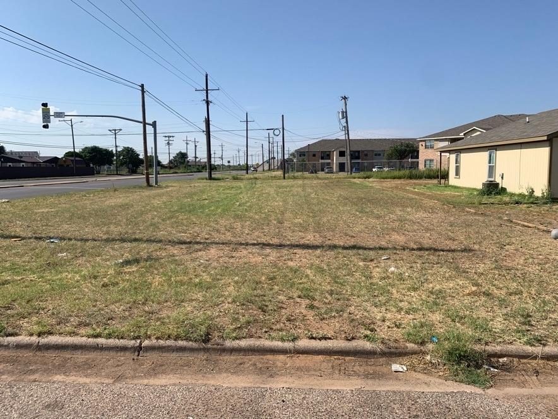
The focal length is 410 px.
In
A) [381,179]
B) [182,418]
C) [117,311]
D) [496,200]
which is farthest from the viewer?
[381,179]

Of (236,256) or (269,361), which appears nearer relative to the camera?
(269,361)

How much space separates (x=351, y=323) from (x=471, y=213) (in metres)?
10.4

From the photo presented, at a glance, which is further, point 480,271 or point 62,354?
point 480,271

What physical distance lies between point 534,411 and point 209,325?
2.99 m

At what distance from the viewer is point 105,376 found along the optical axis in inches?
144

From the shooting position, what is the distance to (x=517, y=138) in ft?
58.9

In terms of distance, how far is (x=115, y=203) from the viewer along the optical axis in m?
18.1

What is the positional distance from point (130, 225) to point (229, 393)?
28.9ft

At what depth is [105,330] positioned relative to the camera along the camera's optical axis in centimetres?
423

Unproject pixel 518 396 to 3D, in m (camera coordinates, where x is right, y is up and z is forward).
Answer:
(1.94, -1.52, 3.30)

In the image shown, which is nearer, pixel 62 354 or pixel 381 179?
pixel 62 354

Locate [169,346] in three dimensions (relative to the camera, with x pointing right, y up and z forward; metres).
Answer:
(-1.08, -1.35, 4.02)

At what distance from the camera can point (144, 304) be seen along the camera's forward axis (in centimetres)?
496

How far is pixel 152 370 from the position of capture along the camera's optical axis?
3740 millimetres

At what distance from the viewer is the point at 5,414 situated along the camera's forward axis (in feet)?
10.0

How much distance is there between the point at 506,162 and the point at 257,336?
19267mm

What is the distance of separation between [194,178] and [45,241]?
47909 mm

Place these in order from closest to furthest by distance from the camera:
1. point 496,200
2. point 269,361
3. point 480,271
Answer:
1. point 269,361
2. point 480,271
3. point 496,200

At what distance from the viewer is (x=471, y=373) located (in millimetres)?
3600

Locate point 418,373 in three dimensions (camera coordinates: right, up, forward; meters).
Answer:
(1.26, -1.48, 3.66)

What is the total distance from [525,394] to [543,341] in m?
0.93

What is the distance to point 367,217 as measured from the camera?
12930mm
